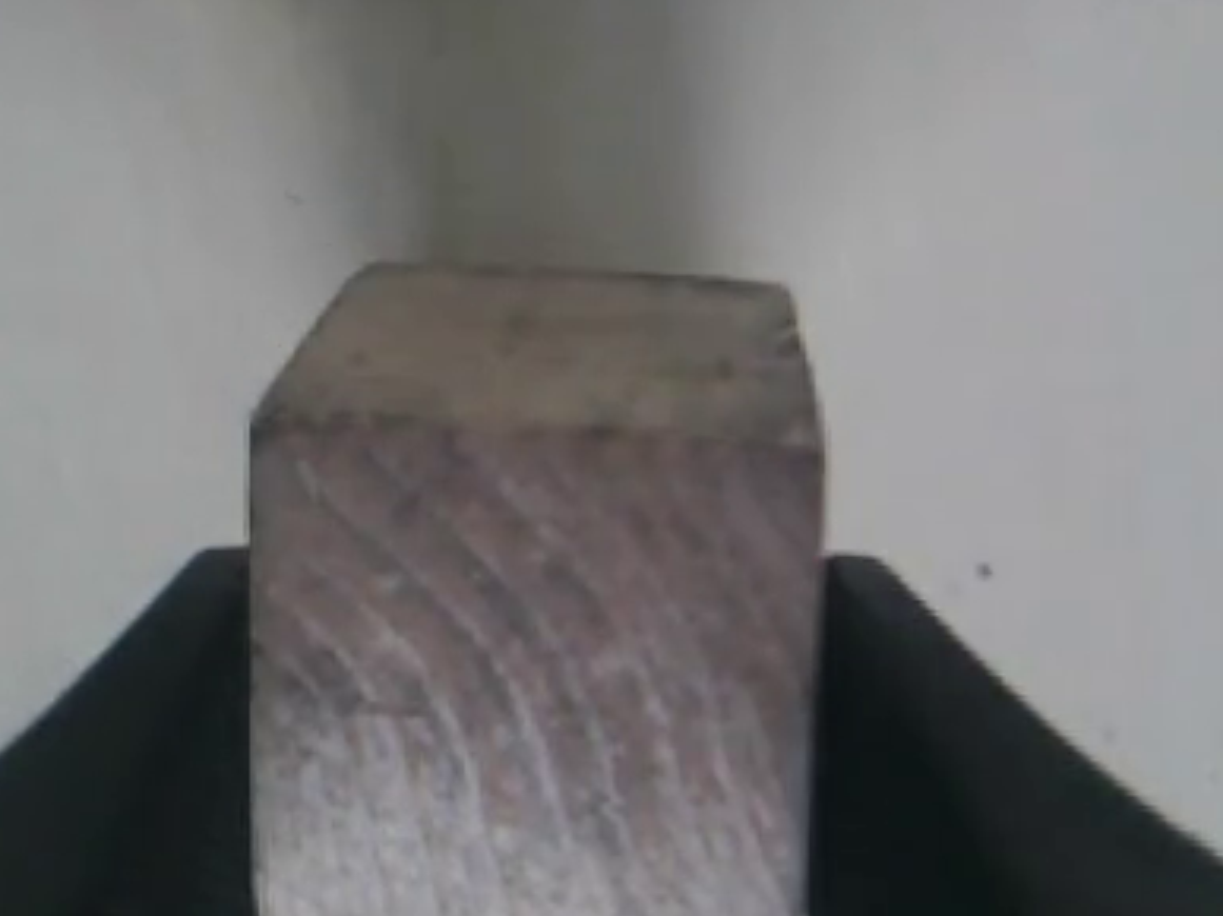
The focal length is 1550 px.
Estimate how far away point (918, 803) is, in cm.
8.6
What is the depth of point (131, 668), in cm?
9.4
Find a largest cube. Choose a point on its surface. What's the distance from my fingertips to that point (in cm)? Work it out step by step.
Where the fingertips would meet: at (522, 649), depth: about 12.0 cm
Largest cube: at (538, 488), depth: about 9.3 cm
Ahead = object depth - fingertip depth = 9.3 - 12.0 = -2.7 cm
Right of the fingertips: about 0.1 cm
Down from the fingertips: about -1.7 cm
Distance = sqrt(ahead^2 + right^2 + down^2) = sqrt((-2.7)^2 + 0.1^2 + (-1.7)^2) = 3.2 cm
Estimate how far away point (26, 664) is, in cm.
17.0
